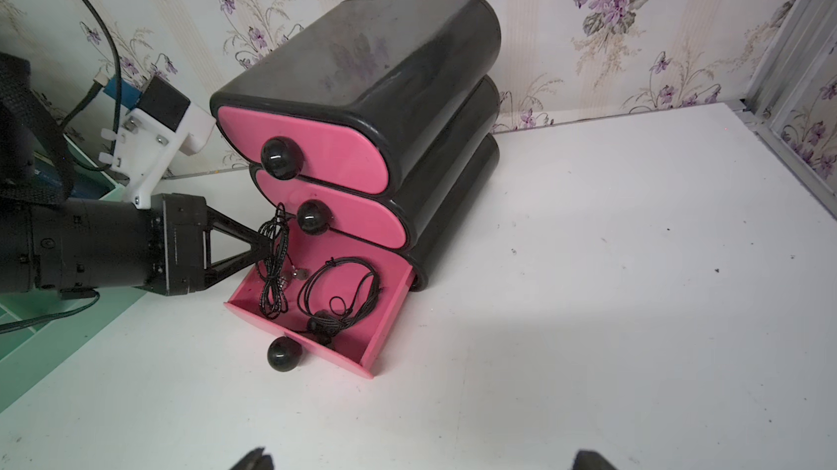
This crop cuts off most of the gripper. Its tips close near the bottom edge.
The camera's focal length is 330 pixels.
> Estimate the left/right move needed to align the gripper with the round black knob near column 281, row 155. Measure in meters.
0.102 meters to the left.
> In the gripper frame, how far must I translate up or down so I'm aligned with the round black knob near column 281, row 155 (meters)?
Target offset 0.053 meters up.
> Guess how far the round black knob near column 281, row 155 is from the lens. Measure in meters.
It's roughly 0.251 meters from the lens.
